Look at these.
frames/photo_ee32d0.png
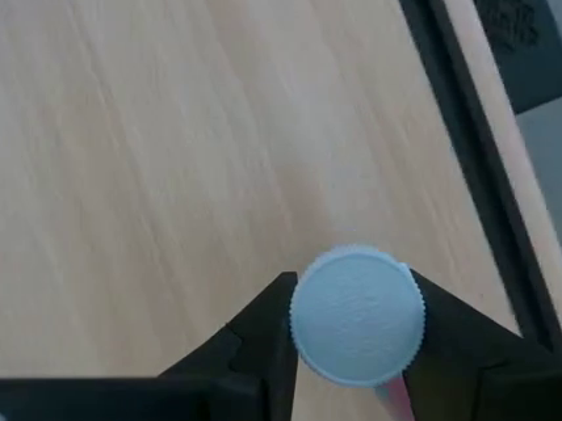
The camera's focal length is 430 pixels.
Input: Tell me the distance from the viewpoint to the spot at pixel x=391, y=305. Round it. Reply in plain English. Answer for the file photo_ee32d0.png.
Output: The image puts the spot at pixel x=391, y=305 at a depth of 8 centimetres.
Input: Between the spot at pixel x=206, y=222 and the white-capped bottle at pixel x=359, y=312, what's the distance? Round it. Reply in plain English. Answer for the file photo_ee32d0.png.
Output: The distance of the spot at pixel x=206, y=222 from the white-capped bottle at pixel x=359, y=312 is about 8 centimetres.
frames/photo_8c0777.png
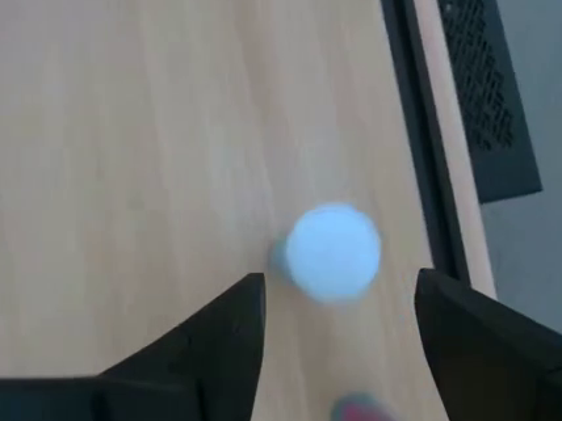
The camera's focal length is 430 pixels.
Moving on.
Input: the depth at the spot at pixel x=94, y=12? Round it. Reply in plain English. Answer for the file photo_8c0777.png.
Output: The camera is separated from the spot at pixel x=94, y=12 by 18 centimetres.
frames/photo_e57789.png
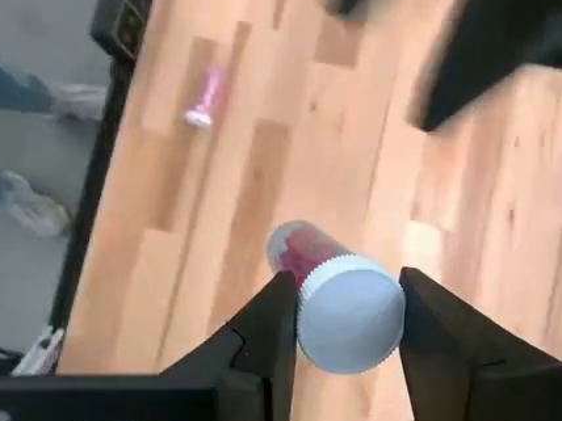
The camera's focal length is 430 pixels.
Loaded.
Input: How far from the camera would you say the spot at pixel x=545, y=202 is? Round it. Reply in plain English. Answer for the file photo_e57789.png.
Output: From the lens, the spot at pixel x=545, y=202 is about 42 centimetres away.
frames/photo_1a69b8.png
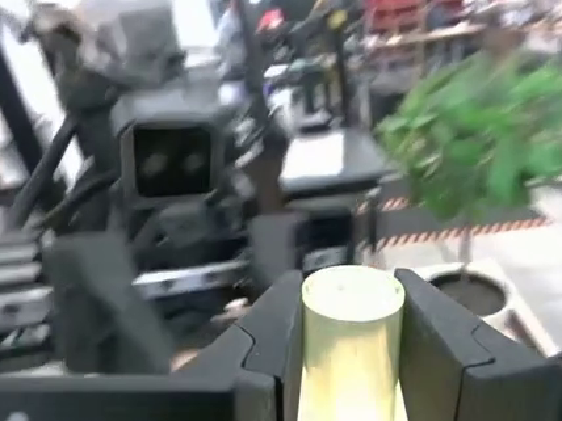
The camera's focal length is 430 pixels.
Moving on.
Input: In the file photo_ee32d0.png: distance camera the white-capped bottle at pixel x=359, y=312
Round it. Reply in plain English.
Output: The white-capped bottle at pixel x=359, y=312 lies at roughly 8 centimetres from the camera.
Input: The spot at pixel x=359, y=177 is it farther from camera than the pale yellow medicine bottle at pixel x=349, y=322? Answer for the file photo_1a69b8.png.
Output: Yes.
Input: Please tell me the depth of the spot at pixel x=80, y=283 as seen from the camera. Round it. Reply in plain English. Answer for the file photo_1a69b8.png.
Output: The estimated depth of the spot at pixel x=80, y=283 from the camera is 16 centimetres.
